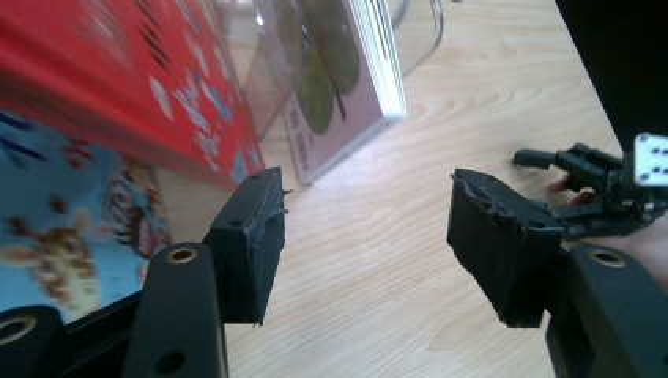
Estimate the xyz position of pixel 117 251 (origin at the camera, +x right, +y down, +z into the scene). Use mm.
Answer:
(-105, 30, 164)

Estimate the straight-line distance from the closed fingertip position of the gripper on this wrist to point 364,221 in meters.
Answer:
0.198

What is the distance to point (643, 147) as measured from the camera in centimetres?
31.3

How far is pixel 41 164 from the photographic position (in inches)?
5.16

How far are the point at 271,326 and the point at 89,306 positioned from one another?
0.454ft

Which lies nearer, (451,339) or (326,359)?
(326,359)

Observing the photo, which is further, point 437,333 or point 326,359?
point 437,333

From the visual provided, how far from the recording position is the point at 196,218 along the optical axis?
0.248 meters

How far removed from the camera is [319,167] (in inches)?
9.94

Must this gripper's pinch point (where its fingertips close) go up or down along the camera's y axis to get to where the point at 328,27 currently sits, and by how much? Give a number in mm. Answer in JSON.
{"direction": "up", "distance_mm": 98}

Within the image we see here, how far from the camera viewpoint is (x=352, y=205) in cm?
30.5

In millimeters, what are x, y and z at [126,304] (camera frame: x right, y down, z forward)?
(-39, 22, 64)

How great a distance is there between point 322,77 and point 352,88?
0.126ft

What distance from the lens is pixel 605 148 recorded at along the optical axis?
523 millimetres

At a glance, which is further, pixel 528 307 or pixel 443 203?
pixel 443 203

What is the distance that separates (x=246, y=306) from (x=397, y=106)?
133 mm

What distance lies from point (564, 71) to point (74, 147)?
2.069ft

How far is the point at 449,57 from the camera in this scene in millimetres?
418

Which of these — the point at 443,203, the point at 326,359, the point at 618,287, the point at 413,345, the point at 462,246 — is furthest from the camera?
the point at 443,203

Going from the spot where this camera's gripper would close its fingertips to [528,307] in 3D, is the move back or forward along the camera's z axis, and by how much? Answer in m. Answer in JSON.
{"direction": "back", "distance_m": 0.036}

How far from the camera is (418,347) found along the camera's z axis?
11.71 inches

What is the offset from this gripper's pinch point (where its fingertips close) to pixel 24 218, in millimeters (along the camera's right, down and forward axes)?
(-116, 8, 5)

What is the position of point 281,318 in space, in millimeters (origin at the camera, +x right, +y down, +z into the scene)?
(-40, 97, 255)

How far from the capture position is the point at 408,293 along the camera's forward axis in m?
0.307

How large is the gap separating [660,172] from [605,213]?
0.061 metres

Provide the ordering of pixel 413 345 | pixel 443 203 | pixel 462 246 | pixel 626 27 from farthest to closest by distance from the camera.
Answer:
pixel 626 27, pixel 443 203, pixel 413 345, pixel 462 246

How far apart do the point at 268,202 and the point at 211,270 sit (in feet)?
0.086
